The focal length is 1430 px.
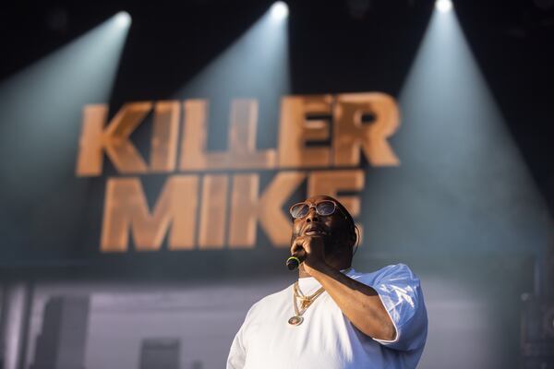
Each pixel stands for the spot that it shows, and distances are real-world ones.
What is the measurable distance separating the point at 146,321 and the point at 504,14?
2.93 meters

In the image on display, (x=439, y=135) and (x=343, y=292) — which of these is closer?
(x=343, y=292)

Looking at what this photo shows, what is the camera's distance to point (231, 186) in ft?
29.6

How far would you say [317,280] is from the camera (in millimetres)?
3401

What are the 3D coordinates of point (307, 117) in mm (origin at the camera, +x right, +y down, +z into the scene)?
(189, -422, 9035)

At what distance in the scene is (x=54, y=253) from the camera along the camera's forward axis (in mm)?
9022

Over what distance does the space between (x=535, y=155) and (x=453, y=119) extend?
60 centimetres

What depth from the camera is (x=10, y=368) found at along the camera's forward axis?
28.7 feet

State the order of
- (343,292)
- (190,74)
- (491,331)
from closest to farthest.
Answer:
1. (343,292)
2. (491,331)
3. (190,74)

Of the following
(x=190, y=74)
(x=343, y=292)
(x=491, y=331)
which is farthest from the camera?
(x=190, y=74)

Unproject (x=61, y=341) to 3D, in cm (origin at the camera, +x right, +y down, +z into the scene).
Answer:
(-131, 96, 874)

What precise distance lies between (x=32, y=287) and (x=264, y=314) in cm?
552

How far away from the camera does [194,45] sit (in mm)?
9738

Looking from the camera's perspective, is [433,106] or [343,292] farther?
[433,106]

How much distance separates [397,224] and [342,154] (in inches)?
25.7

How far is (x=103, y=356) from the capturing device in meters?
8.57

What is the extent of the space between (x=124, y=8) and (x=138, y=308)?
2.44m

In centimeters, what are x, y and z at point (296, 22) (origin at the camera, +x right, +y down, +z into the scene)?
(13, -108, 953)

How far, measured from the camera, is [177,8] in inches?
387

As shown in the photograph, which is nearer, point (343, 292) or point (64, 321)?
point (343, 292)

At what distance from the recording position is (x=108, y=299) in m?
8.77

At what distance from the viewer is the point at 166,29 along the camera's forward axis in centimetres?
976

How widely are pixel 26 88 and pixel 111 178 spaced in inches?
49.7
